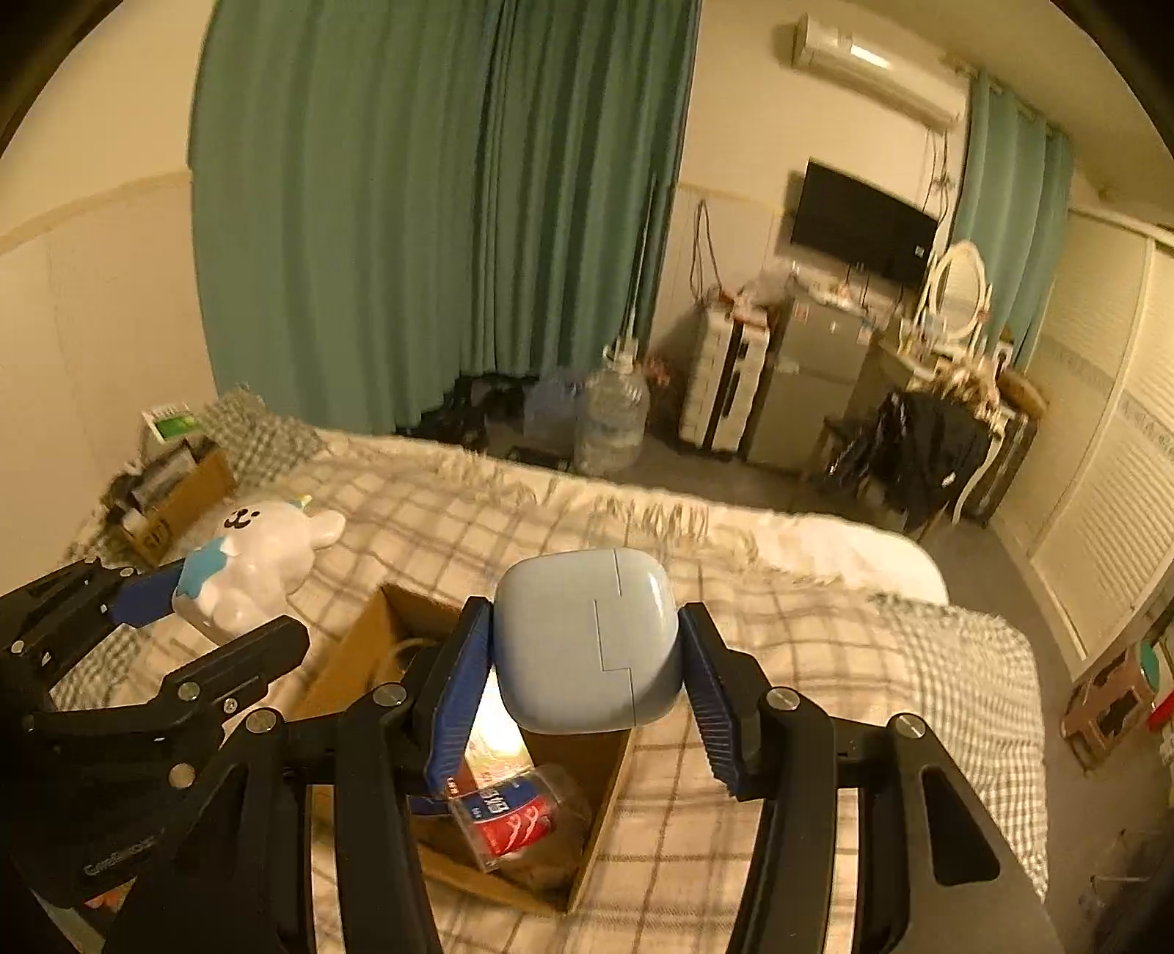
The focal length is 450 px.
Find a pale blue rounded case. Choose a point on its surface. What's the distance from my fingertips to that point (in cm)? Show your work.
Where the fingertips would meet: at (590, 617), depth ≈ 12.9 cm
Pale blue rounded case: at (582, 638), depth ≈ 10.4 cm
Ahead = object depth - fingertip depth = 10.4 - 12.9 = -2.5 cm
Right of the fingertips ≈ -0.2 cm
Down from the fingertips ≈ -0.2 cm
Distance = sqrt(ahead^2 + right^2 + down^2) = sqrt((-2.5)^2 + (-0.2)^2 + (-0.2)^2) = 2.5 cm
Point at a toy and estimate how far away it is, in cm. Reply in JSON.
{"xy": [257, 557], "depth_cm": 11.5}
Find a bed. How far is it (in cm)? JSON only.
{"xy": [807, 660], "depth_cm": 35.8}
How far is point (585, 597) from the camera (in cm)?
10.8
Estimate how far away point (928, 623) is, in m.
0.411
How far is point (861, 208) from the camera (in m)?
1.492
